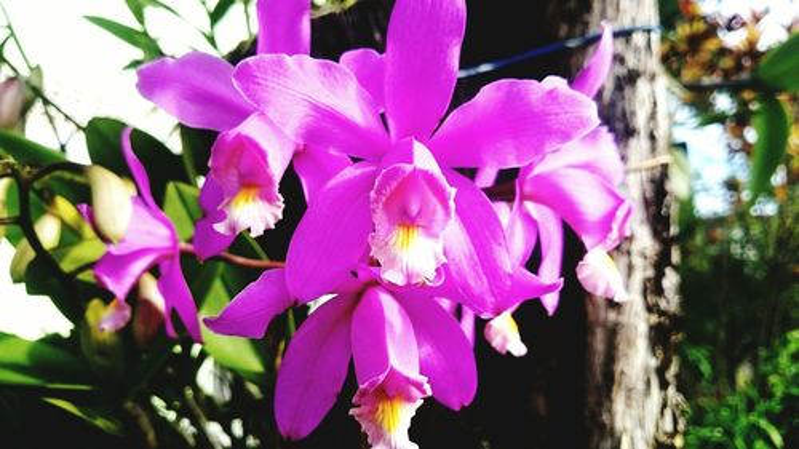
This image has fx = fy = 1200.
**Question:** Please tell me the depth of the green leaf located at x=222, y=344 as seen from the camera. Answer in a sentence.
**Answer:** The green leaf located at x=222, y=344 sits about 516 millimeters away.

**Question:** Please tell me the depth of the small purple flower located at x=146, y=256 as seen from the camera. Answer in a sentence.
**Answer:** The small purple flower located at x=146, y=256 sits about 479 millimeters away.

**Question:** Please tell me the depth of the magenta petal located at x=513, y=123 as seen from the camera. Answer in a sentence.
**Answer:** The magenta petal located at x=513, y=123 sits about 390 millimeters away.

**Question:** Please tell me the depth of the blue cord as seen from the camera. Answer in a sentence.
**Answer:** The blue cord sits about 530 millimeters away.

**Question:** Please tell me the depth of the pink orchid flower located at x=572, y=205 as seen from the camera. Answer in a sentence.
**Answer:** The pink orchid flower located at x=572, y=205 sits about 444 millimeters away.

